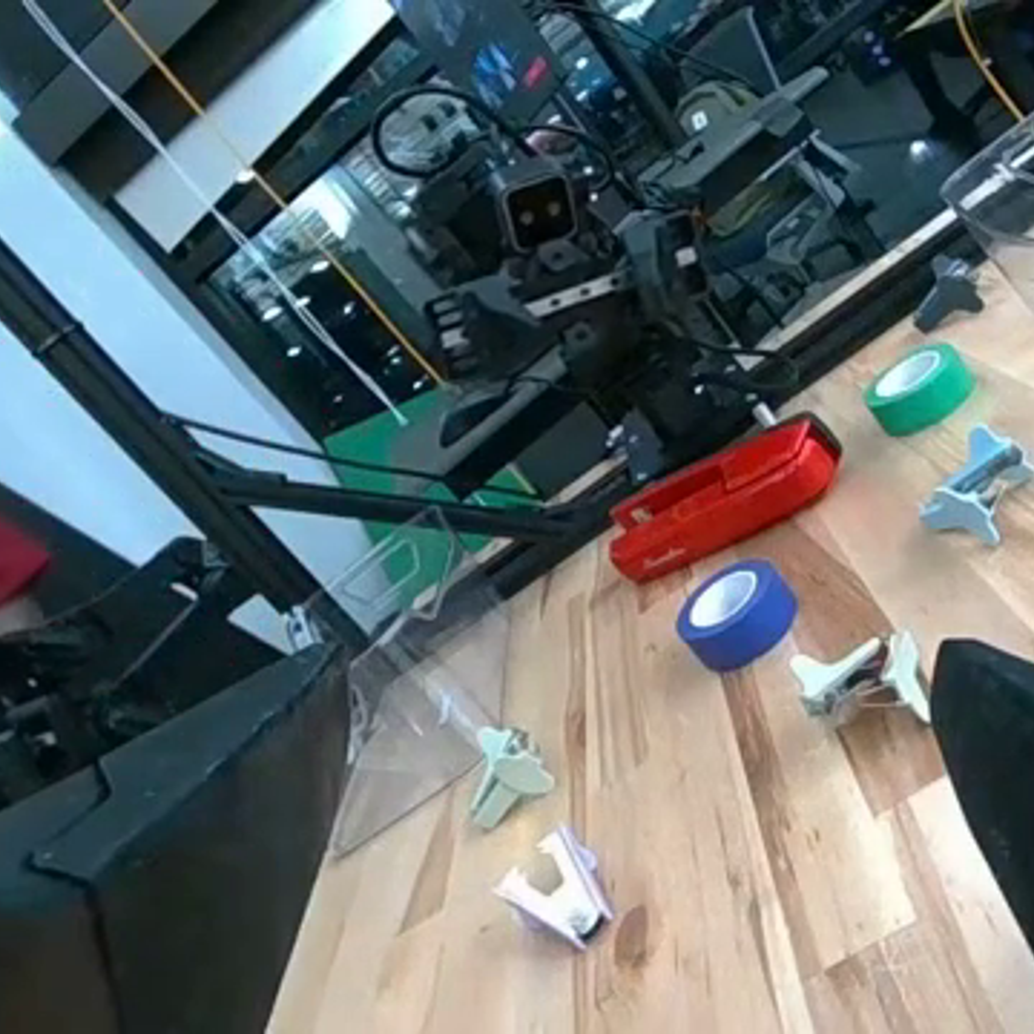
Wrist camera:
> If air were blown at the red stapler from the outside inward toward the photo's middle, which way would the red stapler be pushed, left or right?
Left
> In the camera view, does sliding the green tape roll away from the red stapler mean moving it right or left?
Right
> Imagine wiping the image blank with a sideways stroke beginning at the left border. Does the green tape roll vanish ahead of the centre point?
No
